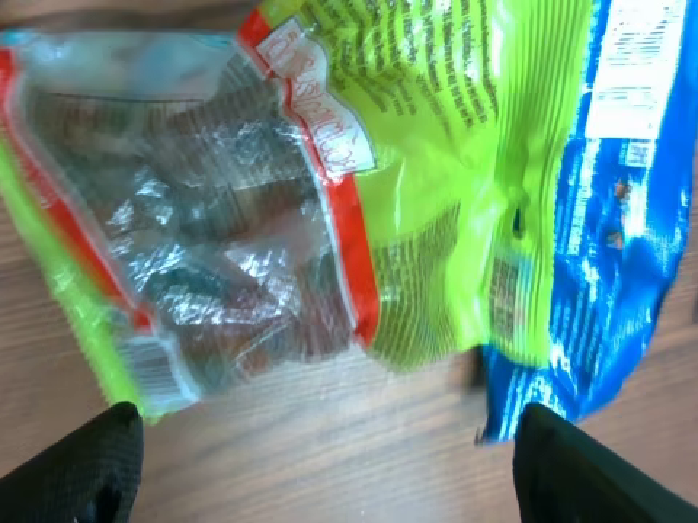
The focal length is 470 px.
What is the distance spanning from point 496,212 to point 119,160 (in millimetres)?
110

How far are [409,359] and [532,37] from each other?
0.102 metres

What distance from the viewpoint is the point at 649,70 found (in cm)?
12.1

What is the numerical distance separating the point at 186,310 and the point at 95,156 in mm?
49

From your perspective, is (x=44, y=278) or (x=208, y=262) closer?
(x=208, y=262)

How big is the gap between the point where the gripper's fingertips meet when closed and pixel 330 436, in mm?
131

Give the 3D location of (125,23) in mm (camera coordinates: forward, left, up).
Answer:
(129, 63, 67)

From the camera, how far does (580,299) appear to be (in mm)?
152

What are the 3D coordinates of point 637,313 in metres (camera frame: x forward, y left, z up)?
(0.149, -0.088, -0.016)

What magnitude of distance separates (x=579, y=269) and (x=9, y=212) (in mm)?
183

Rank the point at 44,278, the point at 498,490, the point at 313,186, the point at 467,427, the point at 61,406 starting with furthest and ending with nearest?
the point at 498,490 > the point at 467,427 > the point at 61,406 > the point at 44,278 > the point at 313,186

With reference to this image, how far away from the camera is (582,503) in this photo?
0.216ft

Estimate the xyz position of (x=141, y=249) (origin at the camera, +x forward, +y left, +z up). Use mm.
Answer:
(123, 56, 3)

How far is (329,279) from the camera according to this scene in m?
0.132

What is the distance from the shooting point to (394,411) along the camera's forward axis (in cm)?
21.4

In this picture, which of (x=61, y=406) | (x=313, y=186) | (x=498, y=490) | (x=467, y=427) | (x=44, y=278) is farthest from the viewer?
(x=498, y=490)

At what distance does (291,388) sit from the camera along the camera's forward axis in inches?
7.88

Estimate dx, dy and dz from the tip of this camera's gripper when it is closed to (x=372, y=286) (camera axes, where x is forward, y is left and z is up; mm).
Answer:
(41, -13, 27)

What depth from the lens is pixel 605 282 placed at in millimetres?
146

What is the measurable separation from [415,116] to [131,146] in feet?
0.237

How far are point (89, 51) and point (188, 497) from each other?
0.660ft

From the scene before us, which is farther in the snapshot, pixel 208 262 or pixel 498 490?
pixel 498 490

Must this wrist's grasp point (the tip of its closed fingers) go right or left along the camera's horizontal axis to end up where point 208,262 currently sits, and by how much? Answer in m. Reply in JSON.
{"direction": "left", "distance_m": 0.032}

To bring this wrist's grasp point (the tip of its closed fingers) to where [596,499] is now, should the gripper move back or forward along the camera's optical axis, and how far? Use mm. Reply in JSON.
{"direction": "back", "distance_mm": 31}

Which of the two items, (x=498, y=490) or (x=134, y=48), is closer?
(x=134, y=48)

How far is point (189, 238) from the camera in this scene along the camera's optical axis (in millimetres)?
123

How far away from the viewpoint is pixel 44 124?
113mm
